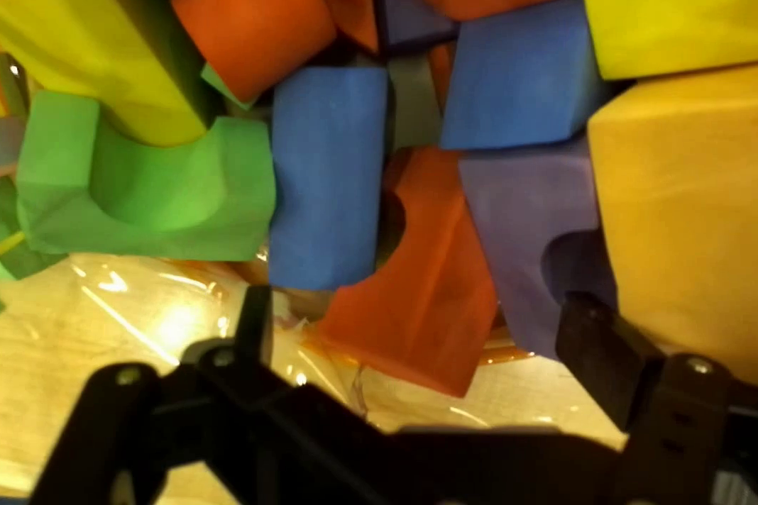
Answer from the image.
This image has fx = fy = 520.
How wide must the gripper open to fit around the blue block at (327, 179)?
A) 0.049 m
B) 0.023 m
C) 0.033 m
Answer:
C
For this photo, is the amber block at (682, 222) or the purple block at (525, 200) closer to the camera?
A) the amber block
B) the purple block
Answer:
A
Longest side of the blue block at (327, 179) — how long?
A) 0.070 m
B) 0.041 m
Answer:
A
